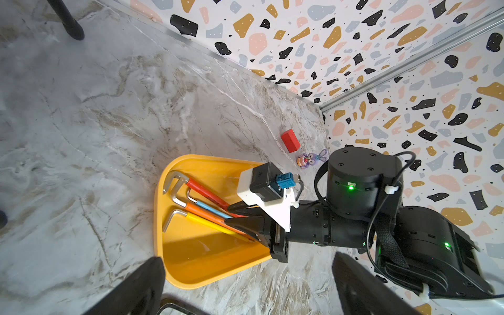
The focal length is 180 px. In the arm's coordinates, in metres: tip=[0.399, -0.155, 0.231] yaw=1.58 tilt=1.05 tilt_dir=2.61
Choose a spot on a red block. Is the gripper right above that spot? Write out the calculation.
Red block: pixel (291, 141)
Where the gripper would land: (147, 248)
Gap right in the image: about 0.320 m
Gap up in the image: about 0.253 m
Image right, in the arm's axes = (cos(yaw), sin(yaw)) = (cos(1.58), sin(1.58)) = (-0.009, 1.000)
Image up, in the arm's axes = (-sin(yaw), cos(yaw)) = (-1.000, -0.009)
Move = gap right * image right + gap up * image up = 0.320 * (-0.009, 1.000) + 0.253 * (-1.000, -0.009) = (-0.256, 0.318) m
Target = tip + move = (0.399, -0.155) + (-0.256, 0.318) = (0.143, 0.163) m
Distance to move = sqrt((-0.256)^2 + 0.318^2) = 0.408 m
Lined up (within 0.02 m)? 0.408 >= 0.02, so no
